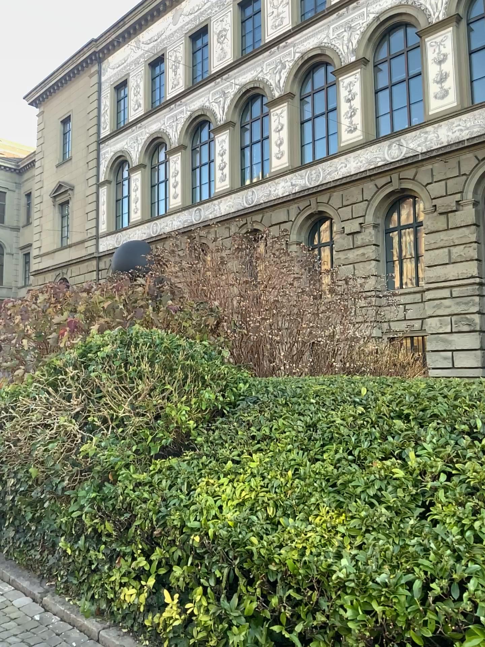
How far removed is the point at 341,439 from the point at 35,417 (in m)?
2.74

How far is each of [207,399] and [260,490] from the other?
1283 millimetres

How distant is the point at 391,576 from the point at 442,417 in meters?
1.15

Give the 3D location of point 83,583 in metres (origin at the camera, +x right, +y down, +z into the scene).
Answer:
(-1.12, 1.89, 3.79)

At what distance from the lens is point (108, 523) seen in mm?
3598

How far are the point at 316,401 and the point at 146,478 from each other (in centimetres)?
131

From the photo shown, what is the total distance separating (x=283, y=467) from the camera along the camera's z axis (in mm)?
3201

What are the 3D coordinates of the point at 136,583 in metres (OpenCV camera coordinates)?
(-0.64, 1.64, 3.29)

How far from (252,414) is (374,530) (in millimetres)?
1618

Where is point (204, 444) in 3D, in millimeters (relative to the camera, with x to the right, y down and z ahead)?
(-260, 907, 3799)

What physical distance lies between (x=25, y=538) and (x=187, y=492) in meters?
1.87

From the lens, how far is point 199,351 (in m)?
4.65

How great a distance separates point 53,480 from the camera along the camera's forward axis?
13.7 ft

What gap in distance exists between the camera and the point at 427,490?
8.48 feet

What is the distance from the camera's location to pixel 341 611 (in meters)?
2.31

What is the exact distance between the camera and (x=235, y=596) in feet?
9.04

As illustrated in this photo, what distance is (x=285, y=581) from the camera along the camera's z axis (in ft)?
8.39

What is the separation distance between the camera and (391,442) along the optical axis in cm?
305
